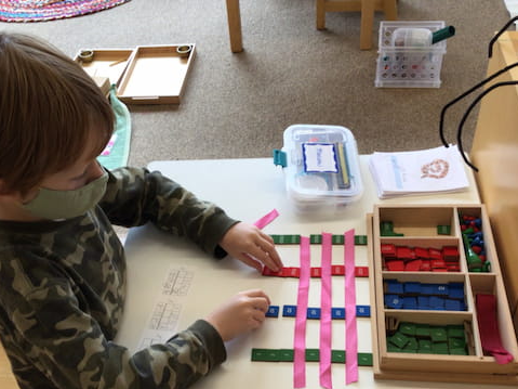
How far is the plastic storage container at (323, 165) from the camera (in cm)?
105.5
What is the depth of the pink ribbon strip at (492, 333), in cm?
76.5
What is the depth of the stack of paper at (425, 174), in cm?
102.3
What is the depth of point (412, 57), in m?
2.223
